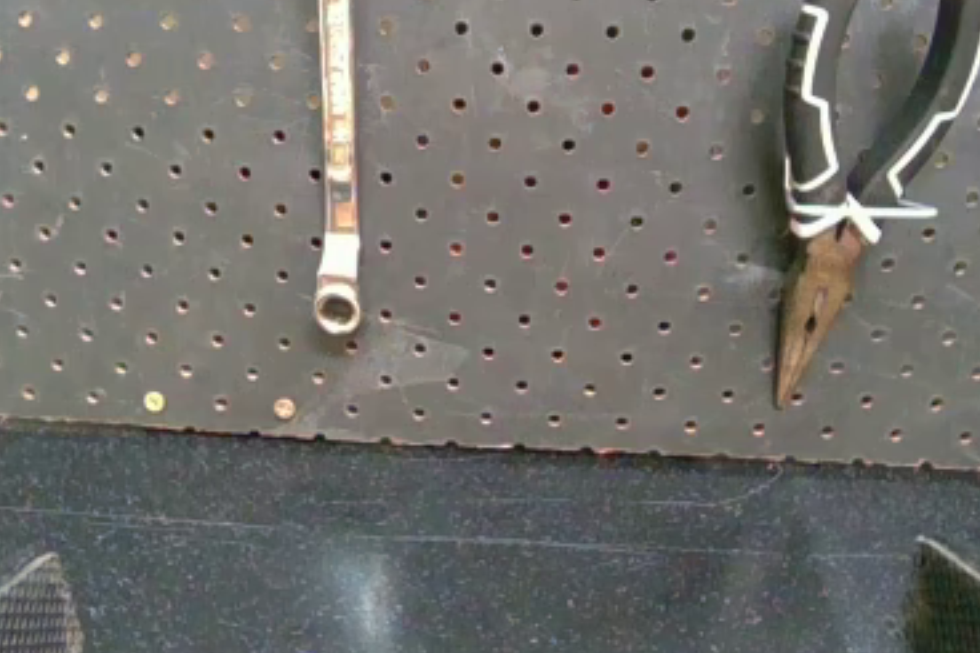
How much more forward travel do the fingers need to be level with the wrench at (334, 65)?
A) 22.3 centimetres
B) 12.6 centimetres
A) 22.3 centimetres
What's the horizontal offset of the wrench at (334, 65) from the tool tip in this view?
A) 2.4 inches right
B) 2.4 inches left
B) 2.4 inches left
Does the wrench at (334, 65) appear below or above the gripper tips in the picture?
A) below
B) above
B) above
